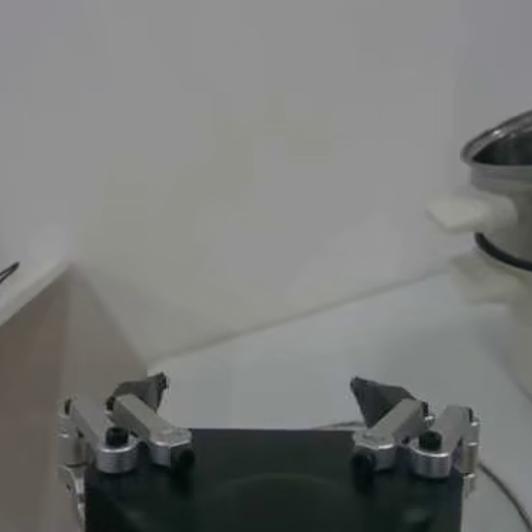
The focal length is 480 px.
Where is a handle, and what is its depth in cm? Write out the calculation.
Position in the image: (486, 285)
Edge pixels: (471, 302), (494, 267)
Size in pixels = sqrt((494 - 471)^2 + (302 - 267)^2) = 42 px
Actual size: about 3.3 cm
Distance from the camera = focal length * actual size / size in pixels = 480 * 3.3 / 42 = 37.7 cm
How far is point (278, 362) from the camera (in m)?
0.628
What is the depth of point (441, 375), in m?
0.487
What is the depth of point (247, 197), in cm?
68.1
